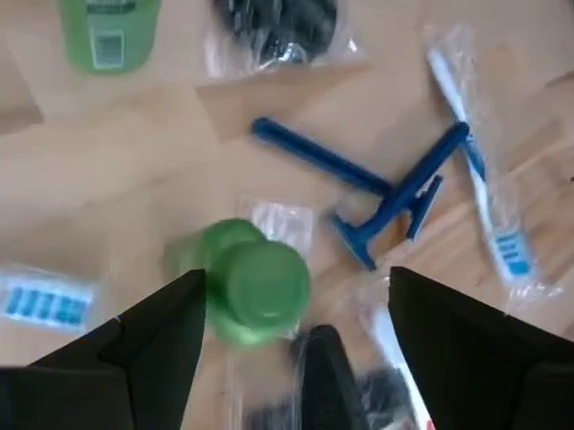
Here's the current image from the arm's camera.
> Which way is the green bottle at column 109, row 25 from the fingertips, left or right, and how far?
2.7 inches left
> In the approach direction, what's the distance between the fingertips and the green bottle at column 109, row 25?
2.5 inches
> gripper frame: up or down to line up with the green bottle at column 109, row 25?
up
